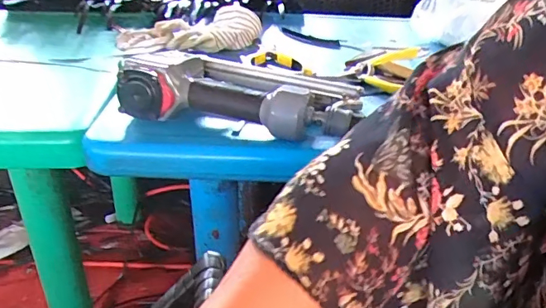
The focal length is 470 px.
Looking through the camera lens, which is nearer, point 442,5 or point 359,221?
point 359,221

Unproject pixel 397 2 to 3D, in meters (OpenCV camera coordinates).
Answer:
(0.596, -0.723, 2.259)

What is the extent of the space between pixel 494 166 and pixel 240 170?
29.8 centimetres

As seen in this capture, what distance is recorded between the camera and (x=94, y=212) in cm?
120.8

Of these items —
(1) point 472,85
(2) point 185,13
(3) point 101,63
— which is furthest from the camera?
(2) point 185,13

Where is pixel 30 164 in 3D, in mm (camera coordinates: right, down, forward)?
(-267, 11, 519)

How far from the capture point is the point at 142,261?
1078 mm

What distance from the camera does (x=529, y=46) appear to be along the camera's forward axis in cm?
19.7

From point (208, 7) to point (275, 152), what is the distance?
0.602m

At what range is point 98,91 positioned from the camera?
696 millimetres

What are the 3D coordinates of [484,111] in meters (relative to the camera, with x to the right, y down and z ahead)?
(0.093, -0.019, 0.208)

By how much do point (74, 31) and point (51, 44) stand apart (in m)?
0.048

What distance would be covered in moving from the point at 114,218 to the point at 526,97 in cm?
116.2

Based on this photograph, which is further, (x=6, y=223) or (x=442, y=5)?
(x=6, y=223)

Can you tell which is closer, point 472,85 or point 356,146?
point 472,85

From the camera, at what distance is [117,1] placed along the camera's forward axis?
0.967m

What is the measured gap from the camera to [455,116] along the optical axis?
0.223 m

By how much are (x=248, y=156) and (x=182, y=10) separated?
605mm

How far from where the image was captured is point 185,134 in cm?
49.2

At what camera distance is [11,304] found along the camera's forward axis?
97.9 cm

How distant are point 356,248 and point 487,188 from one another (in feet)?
0.214

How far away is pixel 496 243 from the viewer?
0.213 metres

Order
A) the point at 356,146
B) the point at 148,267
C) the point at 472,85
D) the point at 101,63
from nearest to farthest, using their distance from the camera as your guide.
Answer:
the point at 472,85 → the point at 356,146 → the point at 101,63 → the point at 148,267
